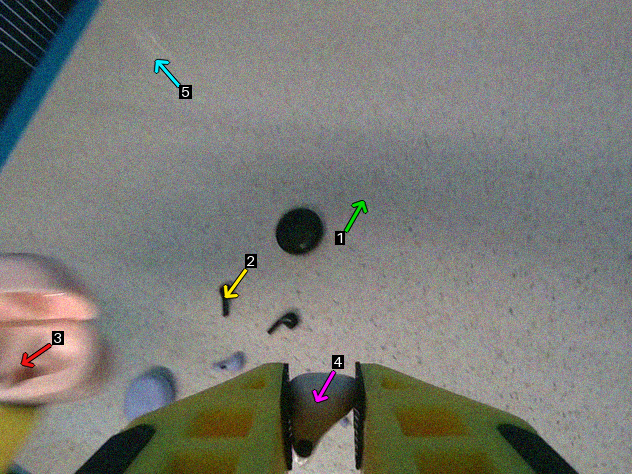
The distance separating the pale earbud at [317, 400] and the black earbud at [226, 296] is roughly 32.4 centimetres.
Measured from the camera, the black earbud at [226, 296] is 39.1 centimetres away.
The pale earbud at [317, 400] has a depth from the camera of 8.1 centimetres.
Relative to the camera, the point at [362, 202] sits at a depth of 39.3 centimetres.
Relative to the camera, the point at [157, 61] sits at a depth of 56.4 centimetres.
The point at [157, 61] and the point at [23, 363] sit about 56.3 centimetres from each other.
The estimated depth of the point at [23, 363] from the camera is 11.1 centimetres.
